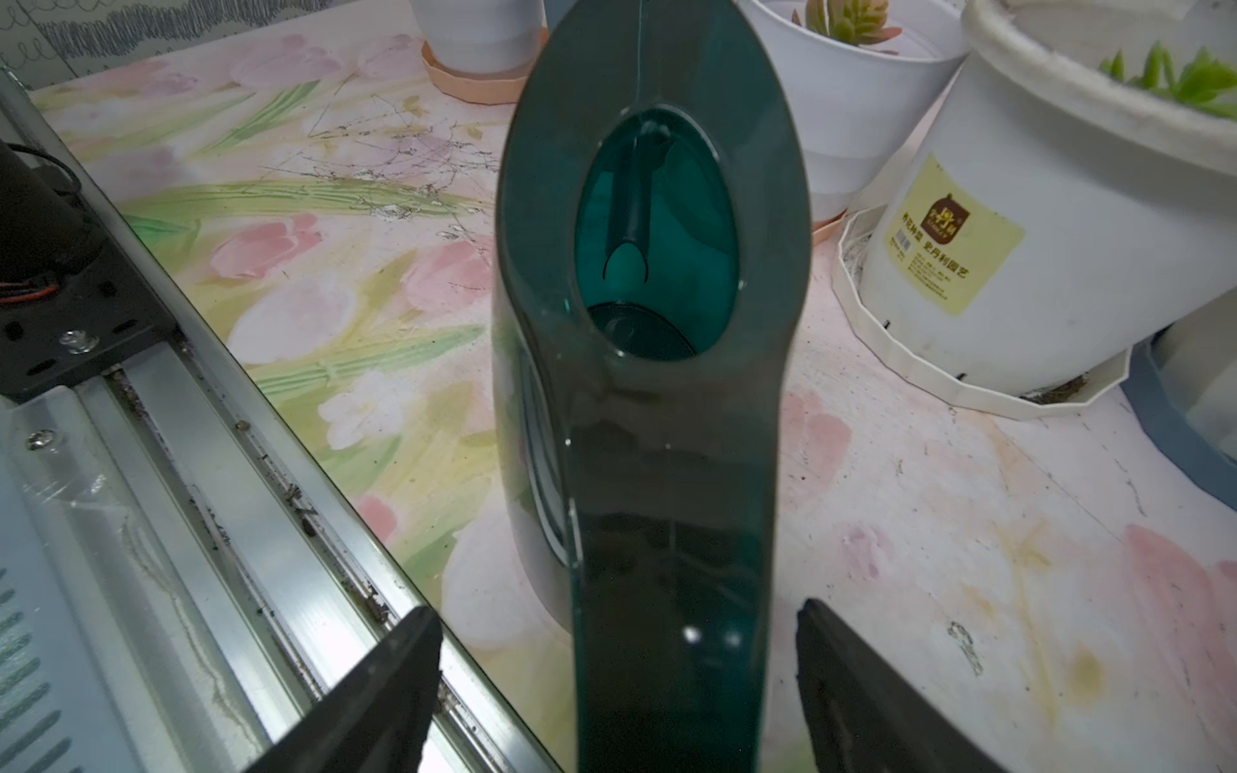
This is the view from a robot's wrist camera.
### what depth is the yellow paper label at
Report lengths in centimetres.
20.8 cm

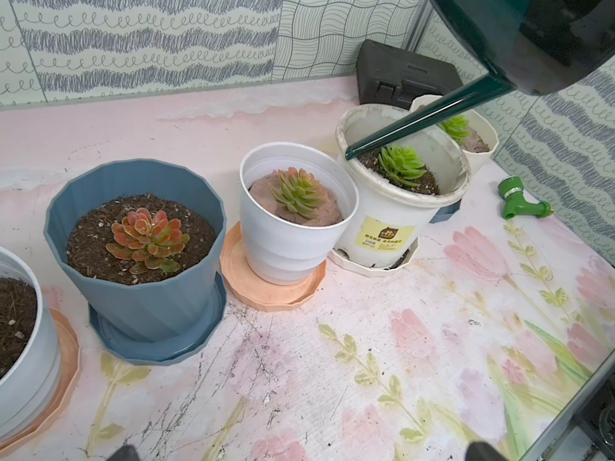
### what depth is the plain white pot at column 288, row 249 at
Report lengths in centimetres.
34.4 cm

